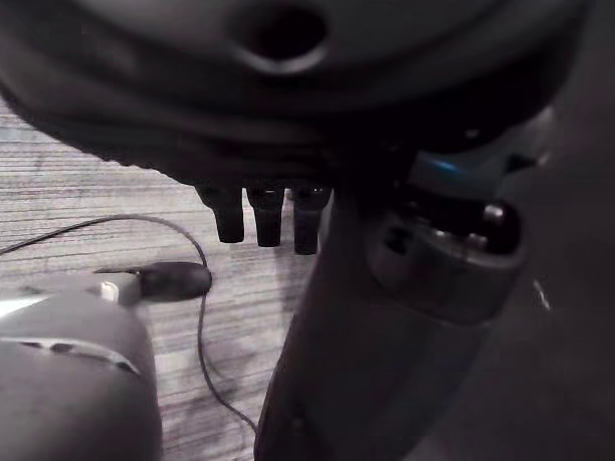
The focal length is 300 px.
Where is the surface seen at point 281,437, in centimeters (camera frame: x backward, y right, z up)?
(-9.6, -0.8, -6.6)

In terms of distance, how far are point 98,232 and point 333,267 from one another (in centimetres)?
61.5

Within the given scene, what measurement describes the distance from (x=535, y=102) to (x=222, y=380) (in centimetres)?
67.2

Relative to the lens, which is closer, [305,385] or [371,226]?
[371,226]

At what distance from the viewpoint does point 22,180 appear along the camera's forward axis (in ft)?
1.728

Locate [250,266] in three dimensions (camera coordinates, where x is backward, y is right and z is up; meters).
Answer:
(-0.634, -0.118, -0.077)

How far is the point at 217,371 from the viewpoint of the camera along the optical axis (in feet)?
1.970

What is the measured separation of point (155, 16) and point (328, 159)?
3.5 cm

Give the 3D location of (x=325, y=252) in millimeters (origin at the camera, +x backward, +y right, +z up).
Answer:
(-76, 5, -6)

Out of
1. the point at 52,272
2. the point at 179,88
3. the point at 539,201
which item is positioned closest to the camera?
the point at 179,88

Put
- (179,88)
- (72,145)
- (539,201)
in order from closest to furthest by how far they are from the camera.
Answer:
(179,88) < (72,145) < (539,201)

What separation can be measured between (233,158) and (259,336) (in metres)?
0.621

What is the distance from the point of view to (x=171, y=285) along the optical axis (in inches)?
22.03

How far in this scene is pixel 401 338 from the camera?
0.066 meters

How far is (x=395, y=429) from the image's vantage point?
0.078 meters

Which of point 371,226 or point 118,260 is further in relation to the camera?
point 118,260

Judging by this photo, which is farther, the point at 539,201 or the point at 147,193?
the point at 147,193

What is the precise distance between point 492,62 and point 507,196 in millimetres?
125

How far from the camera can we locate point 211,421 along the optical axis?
0.591 metres

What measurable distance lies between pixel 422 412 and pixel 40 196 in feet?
2.240

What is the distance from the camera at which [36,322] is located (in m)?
0.119

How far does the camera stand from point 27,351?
0.094 meters

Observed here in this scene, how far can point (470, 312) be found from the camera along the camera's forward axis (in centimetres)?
5.8
